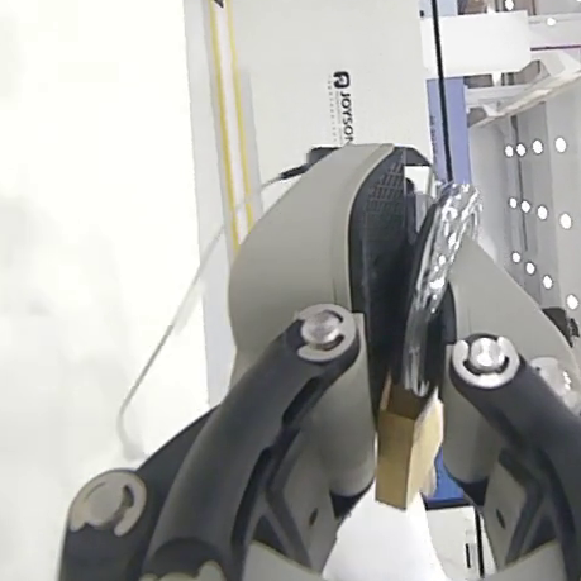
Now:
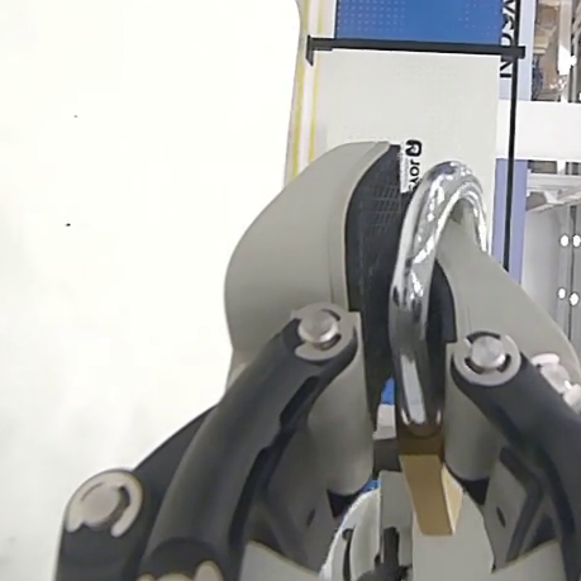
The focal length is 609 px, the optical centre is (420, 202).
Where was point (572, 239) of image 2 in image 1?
[516, 149]
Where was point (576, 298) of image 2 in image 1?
[527, 205]
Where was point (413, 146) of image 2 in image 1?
[341, 78]
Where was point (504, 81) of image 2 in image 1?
out of view
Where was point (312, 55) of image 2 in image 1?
out of view
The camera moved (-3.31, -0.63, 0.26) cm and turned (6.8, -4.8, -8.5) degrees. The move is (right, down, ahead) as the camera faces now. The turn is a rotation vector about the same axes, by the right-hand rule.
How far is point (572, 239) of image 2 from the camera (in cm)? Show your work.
In image 1: (516, 149)
Lens distortion: small
With the camera's turn undone = (516, 149) rotated by (-6.8, 4.8, 8.5) degrees = (570, 240)
Disparity in x = 570 − 572 = -2 px, too small to triangulate
Depth ≈ 962.1 cm
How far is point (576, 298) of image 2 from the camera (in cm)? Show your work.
In image 1: (527, 205)
Lens distortion: small
With the camera's turn undone = (527, 205) rotated by (-6.8, 4.8, 8.5) degrees = (575, 298)
Disparity in x = 575 − 576 = -1 px, too small to triangulate
Depth ≈ 961.8 cm
